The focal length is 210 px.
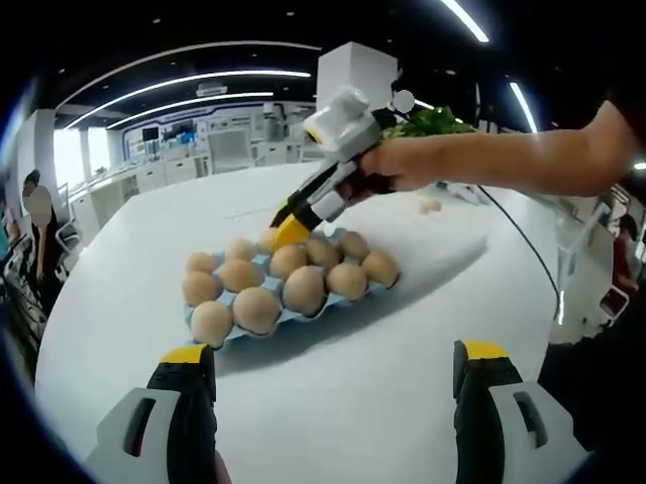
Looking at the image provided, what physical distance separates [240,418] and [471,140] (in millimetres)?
356

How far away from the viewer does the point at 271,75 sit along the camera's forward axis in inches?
156.11

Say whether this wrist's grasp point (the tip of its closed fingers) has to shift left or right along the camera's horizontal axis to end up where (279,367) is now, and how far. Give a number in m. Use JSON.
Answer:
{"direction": "left", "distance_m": 0.043}

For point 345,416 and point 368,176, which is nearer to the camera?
point 345,416

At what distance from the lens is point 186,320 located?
15.7 centimetres

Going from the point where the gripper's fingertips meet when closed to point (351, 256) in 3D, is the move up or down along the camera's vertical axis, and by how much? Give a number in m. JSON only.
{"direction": "up", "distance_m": 0.038}

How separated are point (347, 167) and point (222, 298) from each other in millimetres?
186

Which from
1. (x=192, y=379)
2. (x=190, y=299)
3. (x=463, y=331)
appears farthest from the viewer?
(x=463, y=331)

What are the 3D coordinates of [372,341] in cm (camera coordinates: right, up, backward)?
(4.3, -9.4, -19.4)

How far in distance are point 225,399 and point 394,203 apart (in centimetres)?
47.4

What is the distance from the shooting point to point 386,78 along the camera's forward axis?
264.7 centimetres

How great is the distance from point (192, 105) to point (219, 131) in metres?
4.372

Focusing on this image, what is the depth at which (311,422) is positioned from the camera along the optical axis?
12.2cm

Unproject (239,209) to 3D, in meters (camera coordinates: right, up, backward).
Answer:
(-0.220, 0.090, -0.486)

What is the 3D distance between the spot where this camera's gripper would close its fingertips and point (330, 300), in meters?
0.071

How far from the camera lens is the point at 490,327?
7.71 inches

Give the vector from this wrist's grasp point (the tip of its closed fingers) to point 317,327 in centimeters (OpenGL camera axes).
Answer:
(-1.0, -3.3, -8.5)

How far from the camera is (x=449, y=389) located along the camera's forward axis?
0.457 ft

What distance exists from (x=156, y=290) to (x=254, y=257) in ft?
0.546

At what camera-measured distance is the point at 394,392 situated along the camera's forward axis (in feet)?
0.475

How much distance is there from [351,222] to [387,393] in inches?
11.02

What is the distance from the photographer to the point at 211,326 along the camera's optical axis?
146mm

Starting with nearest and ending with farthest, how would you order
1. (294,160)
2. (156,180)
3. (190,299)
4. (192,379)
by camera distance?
(192,379) < (190,299) < (156,180) < (294,160)

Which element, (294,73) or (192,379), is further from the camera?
(294,73)

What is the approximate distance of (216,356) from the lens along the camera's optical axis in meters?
0.165

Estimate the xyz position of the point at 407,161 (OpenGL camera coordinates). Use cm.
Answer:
(8.5, 9.2, -21.1)

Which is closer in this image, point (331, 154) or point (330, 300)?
point (330, 300)
